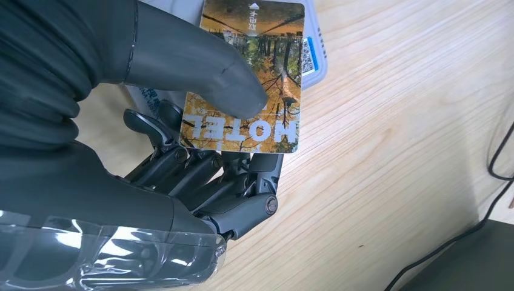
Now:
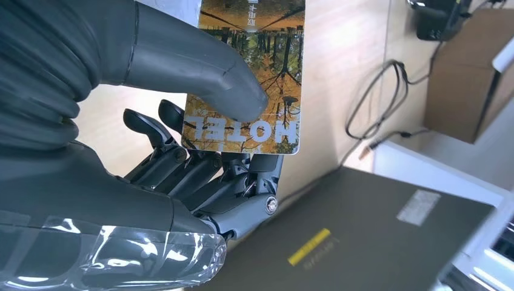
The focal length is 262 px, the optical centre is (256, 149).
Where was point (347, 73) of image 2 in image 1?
[487, 91]
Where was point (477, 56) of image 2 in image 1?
out of view
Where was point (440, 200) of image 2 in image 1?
out of view
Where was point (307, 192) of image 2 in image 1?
[436, 259]
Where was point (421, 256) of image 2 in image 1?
out of view
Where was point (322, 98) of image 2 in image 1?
[453, 129]
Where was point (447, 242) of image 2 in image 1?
out of view
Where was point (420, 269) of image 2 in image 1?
out of view
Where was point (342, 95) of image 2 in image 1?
[481, 122]
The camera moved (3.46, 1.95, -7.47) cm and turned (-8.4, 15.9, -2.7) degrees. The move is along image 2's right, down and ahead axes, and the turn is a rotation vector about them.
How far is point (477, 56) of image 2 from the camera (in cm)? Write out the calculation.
Match in image 1: out of view, so can't triangulate
Depth ≈ 53.2 cm
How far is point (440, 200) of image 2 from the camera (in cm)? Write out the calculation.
Match in image 1: out of view, so can't triangulate
Depth ≈ 35.9 cm
